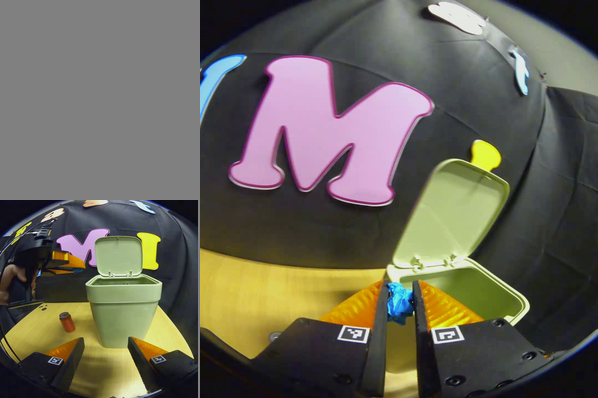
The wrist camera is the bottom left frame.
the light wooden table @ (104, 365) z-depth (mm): 234
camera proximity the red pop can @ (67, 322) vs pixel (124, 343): pixel (124, 343)
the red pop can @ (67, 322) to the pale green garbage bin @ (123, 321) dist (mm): 302
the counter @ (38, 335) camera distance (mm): 412
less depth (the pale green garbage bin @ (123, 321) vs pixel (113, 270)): pale green garbage bin @ (123, 321)
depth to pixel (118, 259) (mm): 314
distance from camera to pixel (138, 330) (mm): 224
